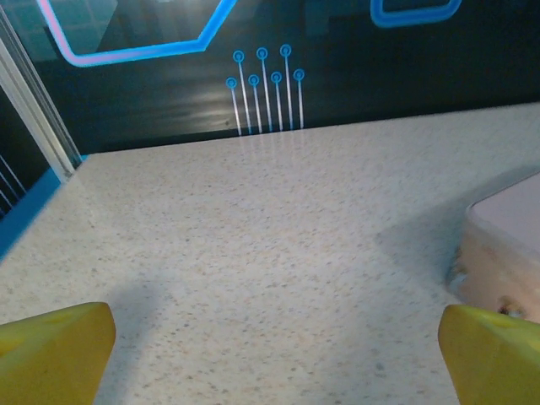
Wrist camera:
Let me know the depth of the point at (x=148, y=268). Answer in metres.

Approximately 0.347 metres

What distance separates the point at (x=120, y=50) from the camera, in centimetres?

Approximately 50.2 centimetres

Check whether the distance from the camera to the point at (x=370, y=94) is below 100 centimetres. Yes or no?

Yes

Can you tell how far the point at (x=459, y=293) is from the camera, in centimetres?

Approximately 27.3 centimetres

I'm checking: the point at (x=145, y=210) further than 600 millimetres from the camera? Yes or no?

No

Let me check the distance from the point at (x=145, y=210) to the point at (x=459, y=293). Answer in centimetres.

Approximately 36.4 centimetres

